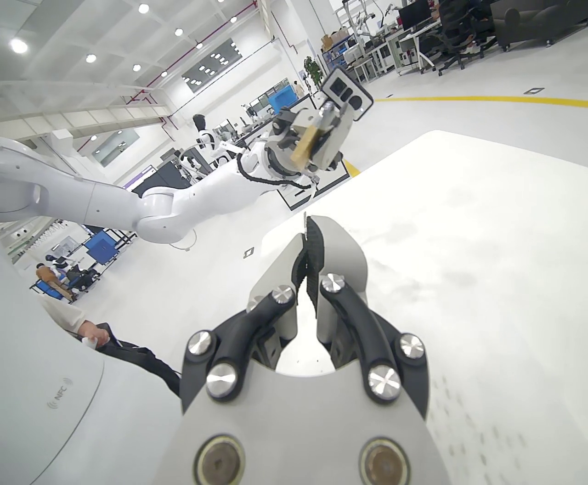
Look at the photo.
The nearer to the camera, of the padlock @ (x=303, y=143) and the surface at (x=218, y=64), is the padlock @ (x=303, y=143).
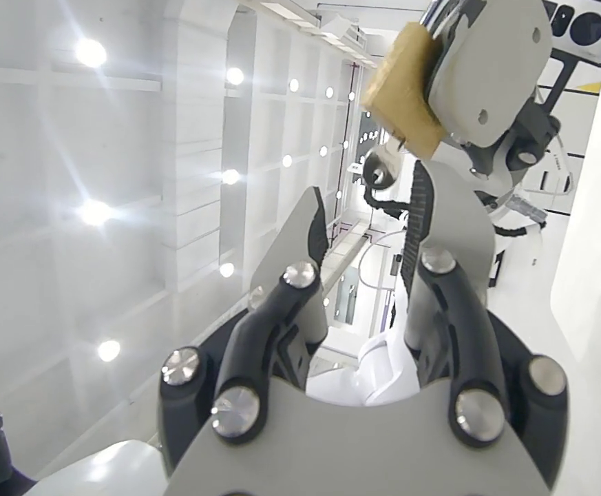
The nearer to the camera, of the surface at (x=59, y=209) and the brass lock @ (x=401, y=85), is the brass lock @ (x=401, y=85).
